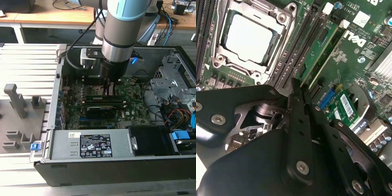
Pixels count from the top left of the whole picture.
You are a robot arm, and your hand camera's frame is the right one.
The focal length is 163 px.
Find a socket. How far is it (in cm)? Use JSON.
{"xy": [250, 38], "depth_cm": 17.2}
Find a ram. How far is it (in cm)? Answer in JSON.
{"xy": [319, 49], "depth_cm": 15.9}
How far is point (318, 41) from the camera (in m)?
0.165
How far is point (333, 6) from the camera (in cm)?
14.1
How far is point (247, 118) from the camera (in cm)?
10.7
